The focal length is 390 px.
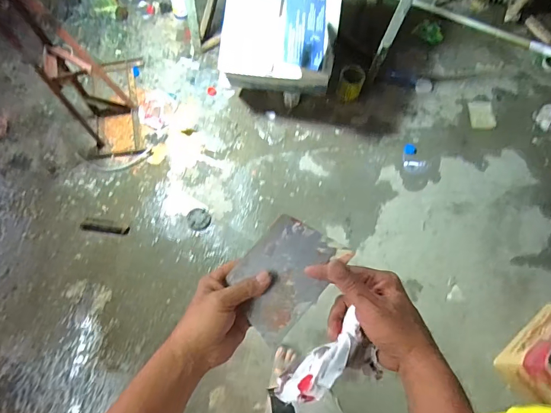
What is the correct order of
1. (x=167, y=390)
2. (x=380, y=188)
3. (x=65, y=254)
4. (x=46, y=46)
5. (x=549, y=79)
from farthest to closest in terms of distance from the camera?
(x=549, y=79)
(x=380, y=188)
(x=65, y=254)
(x=46, y=46)
(x=167, y=390)

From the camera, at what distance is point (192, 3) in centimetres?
149.4

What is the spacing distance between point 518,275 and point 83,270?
1618 mm

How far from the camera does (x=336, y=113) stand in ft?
5.565

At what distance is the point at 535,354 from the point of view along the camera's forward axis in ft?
3.899

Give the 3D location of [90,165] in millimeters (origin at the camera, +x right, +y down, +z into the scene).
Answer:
(-742, -165, 1547)

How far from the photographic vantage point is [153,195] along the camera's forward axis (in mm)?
1515

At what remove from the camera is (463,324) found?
1425 millimetres

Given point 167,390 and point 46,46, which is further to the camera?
point 46,46

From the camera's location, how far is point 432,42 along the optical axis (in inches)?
73.44

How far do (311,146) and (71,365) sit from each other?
1.183 metres

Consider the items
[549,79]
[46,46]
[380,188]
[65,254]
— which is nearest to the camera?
[46,46]

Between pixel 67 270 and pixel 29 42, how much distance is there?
2.491 feet

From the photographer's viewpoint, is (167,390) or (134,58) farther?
(134,58)

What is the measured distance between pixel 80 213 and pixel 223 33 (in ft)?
2.850

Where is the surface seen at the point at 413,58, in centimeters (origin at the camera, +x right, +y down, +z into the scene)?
(60.5, -65.2, 169.6)

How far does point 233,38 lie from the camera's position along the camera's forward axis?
1.441 m

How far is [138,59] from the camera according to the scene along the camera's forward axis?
67.51 inches

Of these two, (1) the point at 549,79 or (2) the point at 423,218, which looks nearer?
(2) the point at 423,218

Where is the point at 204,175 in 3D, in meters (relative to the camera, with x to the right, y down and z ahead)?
(-0.288, -0.125, 1.554)

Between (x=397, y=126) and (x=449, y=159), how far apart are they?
0.259 m

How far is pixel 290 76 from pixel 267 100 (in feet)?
0.940

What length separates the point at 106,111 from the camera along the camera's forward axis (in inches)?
62.58
